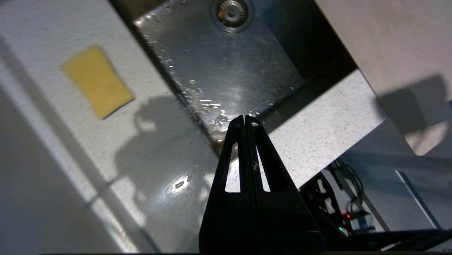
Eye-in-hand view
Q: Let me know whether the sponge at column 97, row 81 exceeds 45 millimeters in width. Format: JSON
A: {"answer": true}
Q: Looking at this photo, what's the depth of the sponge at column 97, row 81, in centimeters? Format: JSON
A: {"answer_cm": 34.0}
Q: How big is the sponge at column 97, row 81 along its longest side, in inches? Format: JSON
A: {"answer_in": 4.0}
